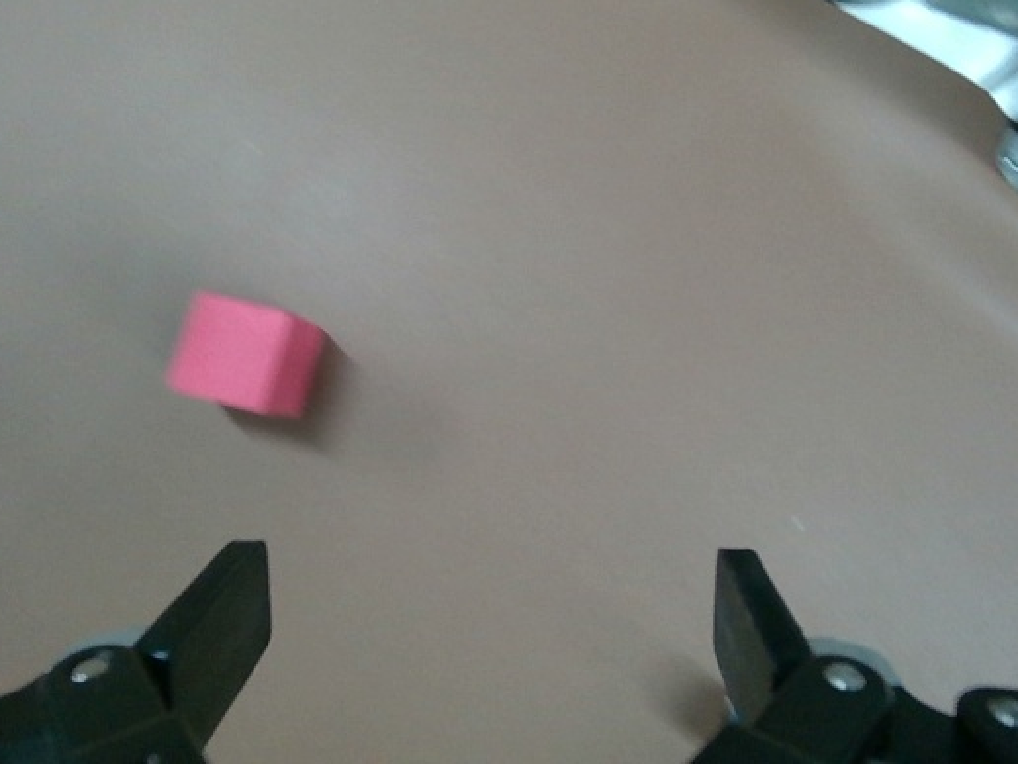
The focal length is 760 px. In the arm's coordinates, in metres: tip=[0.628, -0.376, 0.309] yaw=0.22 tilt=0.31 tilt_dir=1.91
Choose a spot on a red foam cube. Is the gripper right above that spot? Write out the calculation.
Red foam cube: at (245, 353)
Spot straight below the gripper: (546, 512)
Error right in the image ≈ -0.167 m
Error up in the image ≈ 0.092 m
Image right, in the arm's axes = (cos(yaw), sin(yaw)) = (cos(0.22), sin(0.22)) = (0.976, 0.218)
Image up, in the arm's axes = (-sin(yaw), cos(yaw)) = (-0.218, 0.976)
Move = error right × image right + error up × image up = -0.167 × (0.976, 0.218) + 0.092 × (-0.218, 0.976) = (-0.183, 0.053) m
Goal = tip + move = (0.628, -0.376) + (-0.183, 0.053) = (0.445, -0.323) m
Distance to move = √((-0.183)² + 0.053²) = 0.191 m
Lined up (within 0.02 m)? 0.191 ≥ 0.02, so no
